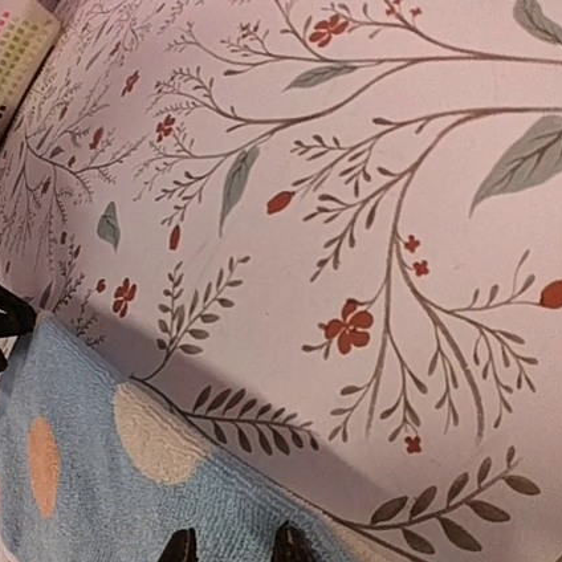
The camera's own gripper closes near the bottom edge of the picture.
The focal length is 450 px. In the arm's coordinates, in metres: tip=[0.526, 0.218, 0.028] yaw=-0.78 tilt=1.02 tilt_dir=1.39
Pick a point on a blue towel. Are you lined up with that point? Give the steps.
Blue towel: at (96, 473)
Where the gripper would land, going straight down: (264, 540)
Error right in the picture ~ -0.076 m
Error up in the picture ~ 0.017 m
Picture right, in the arm's axes = (cos(yaw), sin(yaw)) = (cos(-0.78), sin(-0.78)) = (0.711, -0.703)
Picture up, in the arm's axes = (-sin(yaw), cos(yaw)) = (0.703, 0.711)
Move = error right * picture right + error up * picture up = -0.076 * (0.711, -0.703) + 0.017 * (0.703, 0.711) = (-0.042, 0.066) m
Target = tip + move = (0.526, 0.218) + (-0.042, 0.066) = (0.484, 0.284) m
Length of the move = sqrt((-0.042)**2 + 0.066**2) = 0.078 m
Lined up (within 0.02 m)? 0.078 >= 0.02, so no
